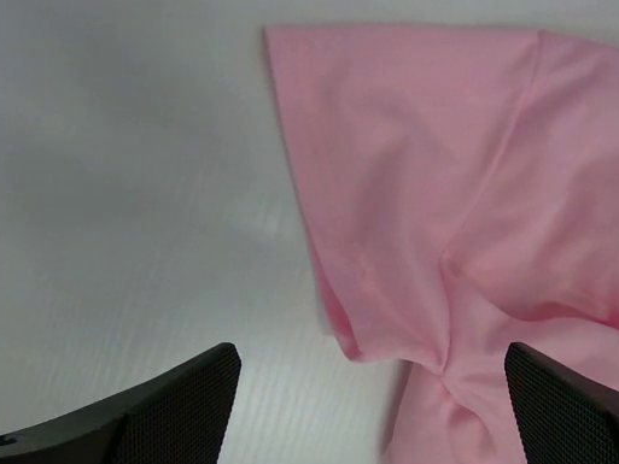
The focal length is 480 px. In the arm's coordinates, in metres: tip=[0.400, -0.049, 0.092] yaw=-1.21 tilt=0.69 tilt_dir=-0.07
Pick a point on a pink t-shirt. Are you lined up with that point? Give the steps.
Pink t-shirt: at (507, 217)
Spot straight below the gripper: (315, 288)
Offset right in the image ~ 0.104 m
Offset up in the image ~ 0.030 m
Image right, in the arm's axes = (cos(yaw), sin(yaw)) = (cos(-1.21), sin(-1.21)) = (0.353, -0.936)
Image up, in the arm's axes = (-sin(yaw), cos(yaw)) = (0.936, 0.353)
Move = offset right * image right + offset up * image up = 0.104 * (0.353, -0.936) + 0.030 * (0.936, 0.353) = (0.065, -0.087) m
Target = tip + move = (0.400, -0.049) + (0.065, -0.087) = (0.465, -0.136) m
Length of the move = sqrt(0.065**2 + (-0.087)**2) = 0.109 m
Lined up (within 0.02 m)? 0.109 >= 0.02, so no
